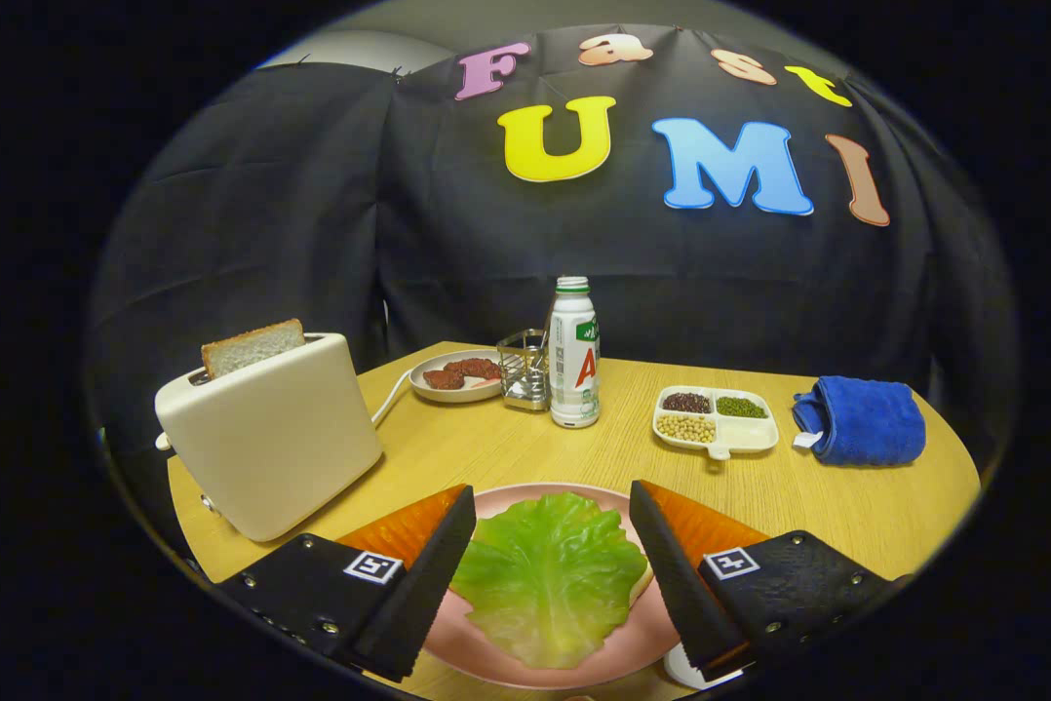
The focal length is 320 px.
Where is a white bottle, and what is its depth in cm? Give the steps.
Location: (574, 327)
Edge pixels: (550, 352), (598, 351)
Apparent size = √((598 - 550)² + (352 - 351)²) = 48 px
Actual size ≈ 5.5 cm
Distance from the camera = focal length × actual size / apparent size = 320 × 5.5 / 48 = 36.7 cm
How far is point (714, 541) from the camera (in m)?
0.080
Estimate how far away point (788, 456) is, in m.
0.289
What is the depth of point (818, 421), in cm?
30.1
